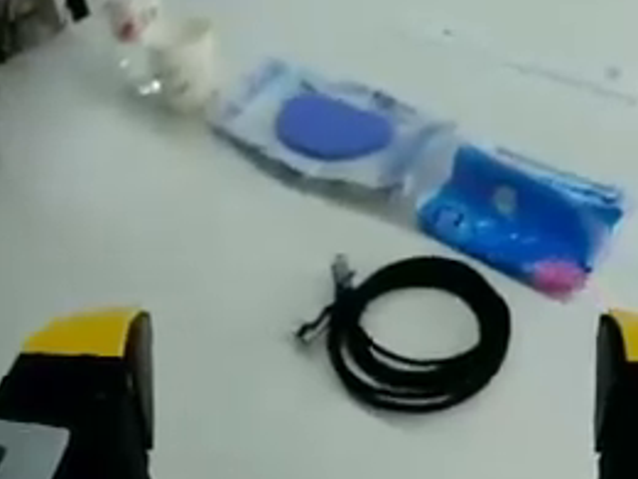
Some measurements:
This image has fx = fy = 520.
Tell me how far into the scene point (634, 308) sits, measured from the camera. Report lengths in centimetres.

The depth is 29.4cm.

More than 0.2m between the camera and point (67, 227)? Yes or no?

yes

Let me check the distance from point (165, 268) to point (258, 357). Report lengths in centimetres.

Just about 10.3cm.

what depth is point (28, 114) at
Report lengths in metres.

Roughly 0.527m from the viewpoint.

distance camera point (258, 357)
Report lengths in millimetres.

Around 316mm.

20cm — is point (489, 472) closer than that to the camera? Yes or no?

no

